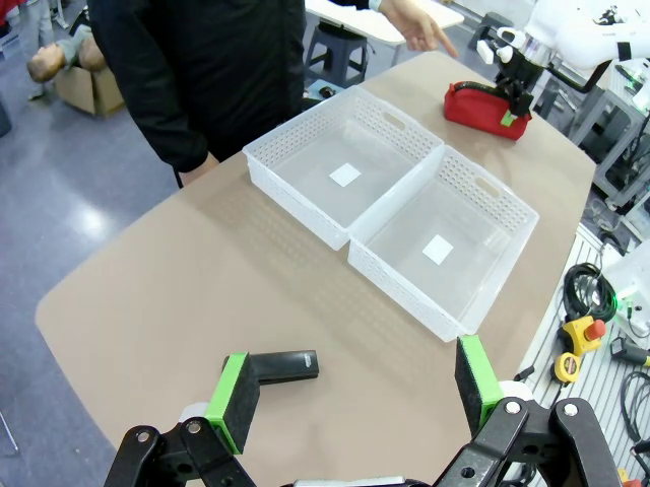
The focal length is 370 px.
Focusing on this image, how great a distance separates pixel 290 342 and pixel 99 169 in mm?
1802

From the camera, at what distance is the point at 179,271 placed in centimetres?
50.6

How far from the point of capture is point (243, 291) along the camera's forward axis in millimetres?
506

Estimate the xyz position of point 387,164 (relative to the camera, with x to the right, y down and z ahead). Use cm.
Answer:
(11.5, -15.8, 67.3)

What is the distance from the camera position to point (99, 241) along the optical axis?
151.3 centimetres

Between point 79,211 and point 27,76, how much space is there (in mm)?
1871

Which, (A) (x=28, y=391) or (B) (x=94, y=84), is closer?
(A) (x=28, y=391)

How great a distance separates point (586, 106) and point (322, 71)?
2274 millimetres

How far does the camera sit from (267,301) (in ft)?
1.653

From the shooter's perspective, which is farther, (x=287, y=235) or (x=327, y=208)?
(x=327, y=208)

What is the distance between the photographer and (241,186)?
1.970 ft

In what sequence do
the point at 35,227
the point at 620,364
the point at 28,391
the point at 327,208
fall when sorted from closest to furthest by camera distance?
the point at 327,208 < the point at 620,364 < the point at 28,391 < the point at 35,227

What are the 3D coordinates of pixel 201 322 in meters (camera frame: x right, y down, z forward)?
(-0.168, 0.098, 0.474)

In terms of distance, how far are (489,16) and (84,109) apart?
3488 millimetres

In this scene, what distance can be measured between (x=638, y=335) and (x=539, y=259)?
44.8 centimetres

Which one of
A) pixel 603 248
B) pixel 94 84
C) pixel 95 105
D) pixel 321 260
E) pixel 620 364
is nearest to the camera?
pixel 321 260

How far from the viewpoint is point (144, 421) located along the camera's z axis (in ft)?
1.284

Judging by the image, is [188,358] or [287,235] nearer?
[188,358]

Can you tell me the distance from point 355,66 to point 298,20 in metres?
1.594

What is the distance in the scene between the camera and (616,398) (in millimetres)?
618

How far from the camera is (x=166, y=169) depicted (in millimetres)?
1752

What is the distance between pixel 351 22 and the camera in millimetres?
1001

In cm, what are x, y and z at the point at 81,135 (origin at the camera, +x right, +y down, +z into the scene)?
(-148.7, -69.5, 183.0)
